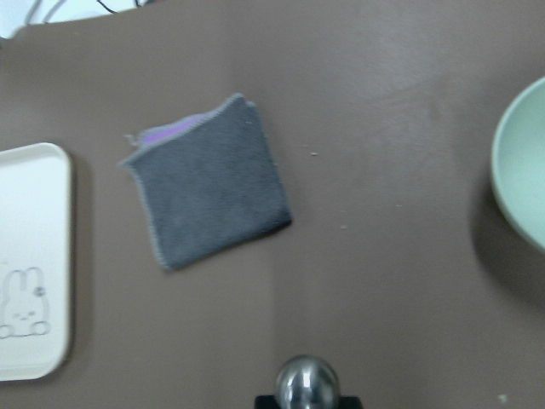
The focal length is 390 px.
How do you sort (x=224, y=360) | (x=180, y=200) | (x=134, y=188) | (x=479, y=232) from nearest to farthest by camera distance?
(x=479, y=232) → (x=224, y=360) → (x=180, y=200) → (x=134, y=188)

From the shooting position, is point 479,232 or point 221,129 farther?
point 221,129

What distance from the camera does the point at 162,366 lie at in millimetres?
324

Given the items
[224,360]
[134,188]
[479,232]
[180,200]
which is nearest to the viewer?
[479,232]

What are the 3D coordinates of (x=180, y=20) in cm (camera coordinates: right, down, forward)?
(-9.4, -18.5, 40.0)

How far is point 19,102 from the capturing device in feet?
1.408

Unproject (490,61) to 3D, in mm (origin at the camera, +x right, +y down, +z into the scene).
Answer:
(174, -114, 316)

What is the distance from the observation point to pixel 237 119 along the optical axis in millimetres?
345

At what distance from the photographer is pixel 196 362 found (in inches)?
12.54

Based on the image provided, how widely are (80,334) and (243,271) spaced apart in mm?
160

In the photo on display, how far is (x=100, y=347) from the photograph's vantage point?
13.44 inches

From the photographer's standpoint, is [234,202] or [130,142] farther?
[130,142]

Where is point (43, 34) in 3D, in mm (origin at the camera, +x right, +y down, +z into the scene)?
(-261, -191, 444)

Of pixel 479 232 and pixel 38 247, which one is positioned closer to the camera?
pixel 479 232

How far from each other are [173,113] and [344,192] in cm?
18.1

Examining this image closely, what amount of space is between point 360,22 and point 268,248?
216 mm

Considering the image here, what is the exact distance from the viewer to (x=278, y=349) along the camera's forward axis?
30.5 centimetres

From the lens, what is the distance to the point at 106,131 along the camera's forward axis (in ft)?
1.287

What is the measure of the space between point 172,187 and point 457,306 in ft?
0.811

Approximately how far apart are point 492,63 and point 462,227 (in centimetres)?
13.7

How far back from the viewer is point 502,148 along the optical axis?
0.255m

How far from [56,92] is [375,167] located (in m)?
0.341

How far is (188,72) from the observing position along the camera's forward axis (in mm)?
384
